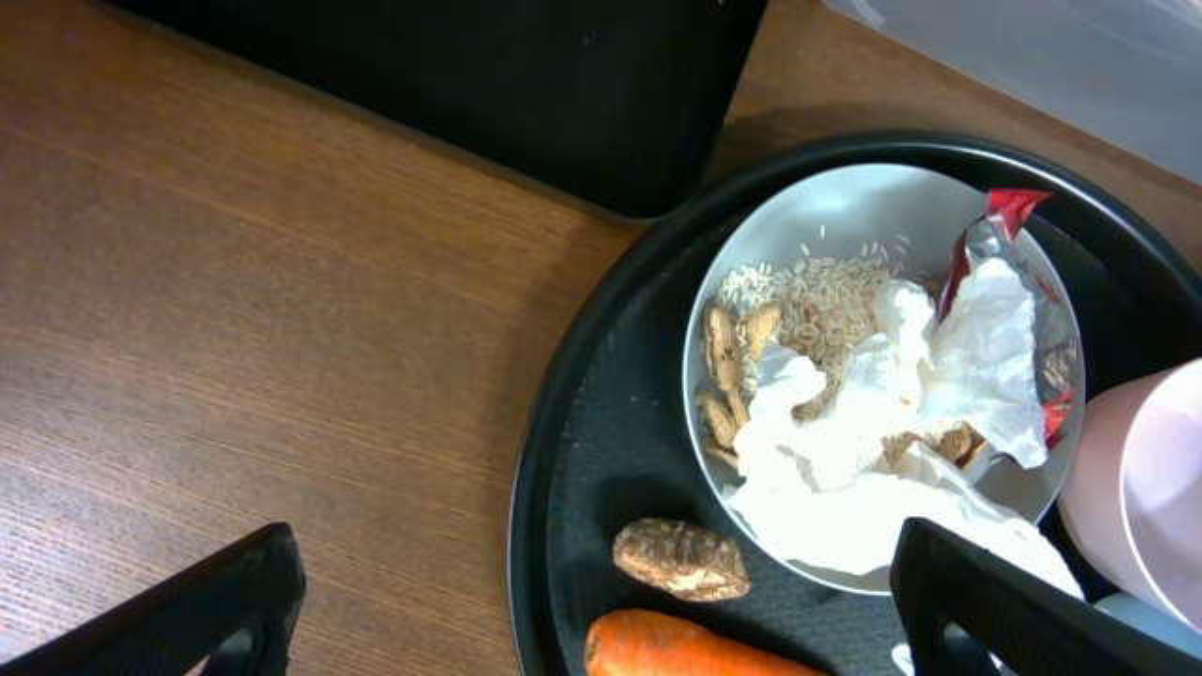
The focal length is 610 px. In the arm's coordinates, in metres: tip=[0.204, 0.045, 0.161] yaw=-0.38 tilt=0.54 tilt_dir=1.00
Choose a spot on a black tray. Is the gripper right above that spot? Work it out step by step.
Black tray: pixel (607, 466)
Going straight down, the gripper lands at: (556, 450)
Offset right in the picture ≈ 0.022 m
Offset up in the picture ≈ -0.007 m
Picture right, in the arm's axes = (cos(yaw), sin(yaw)) = (cos(-0.38), sin(-0.38)) = (0.929, -0.371)
Picture up, in the arm's axes = (-sin(yaw), cos(yaw)) = (0.371, 0.929)
Move = offset right × picture right + offset up × picture up = 0.022 × (0.929, -0.371) + (-0.007) × (0.371, 0.929) = (0.018, -0.015) m
New position = tip + move = (0.204, 0.045) + (0.018, -0.015) = (0.222, 0.030) m
Length of the move = √(0.018² + (-0.015)²) = 0.023 m
Lined up (within 0.02 m)? 0.023 ≥ 0.02, so no
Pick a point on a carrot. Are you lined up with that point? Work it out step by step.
Carrot: pixel (645, 645)
Going straight down, the gripper lands at: (556, 450)
Offset right in the picture ≈ 0.036 m
Offset up in the picture ≈ -0.077 m
Picture right, in the arm's axes = (cos(yaw), sin(yaw)) = (cos(-0.38), sin(-0.38)) = (0.929, -0.371)
Picture up, in the arm's axes = (-sin(yaw), cos(yaw)) = (0.371, 0.929)
Move = offset right × picture right + offset up × picture up = 0.036 × (0.929, -0.371) + (-0.077) × (0.371, 0.929) = (0.005, -0.085) m
New position = tip + move = (0.204, 0.045) + (0.005, -0.085) = (0.209, -0.040) m
Length of the move = √(0.005² + (-0.085)²) = 0.085 m
Lined up (within 0.02 m)? 0.085 ≥ 0.02, so no
